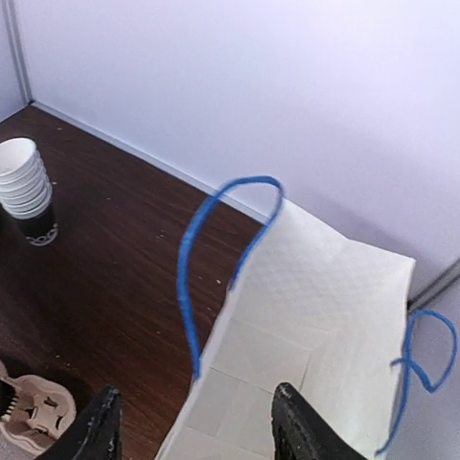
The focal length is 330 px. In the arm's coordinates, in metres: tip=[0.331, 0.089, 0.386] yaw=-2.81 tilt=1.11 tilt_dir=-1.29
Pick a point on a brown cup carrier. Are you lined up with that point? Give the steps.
Brown cup carrier: pixel (44, 411)
Going straight down, the gripper lands at: (173, 444)
Offset right in the image ≈ -0.188 m
Offset up in the image ≈ 0.029 m
Image right, in the arm's axes = (cos(yaw), sin(yaw)) = (cos(-2.81), sin(-2.81)) = (-0.946, -0.326)
Image up, in the arm's axes = (-sin(yaw), cos(yaw)) = (0.326, -0.946)
Move = offset right · image right + offset up · image up = -0.188 · (-0.946, -0.326) + 0.029 · (0.326, -0.946) = (0.187, 0.034) m
Goal = tip + move = (0.331, 0.089) + (0.187, 0.034) = (0.518, 0.123) m
Distance to move = √(0.187² + 0.034²) = 0.190 m
Lined up (within 0.02 m)? 0.190 ≥ 0.02, so no
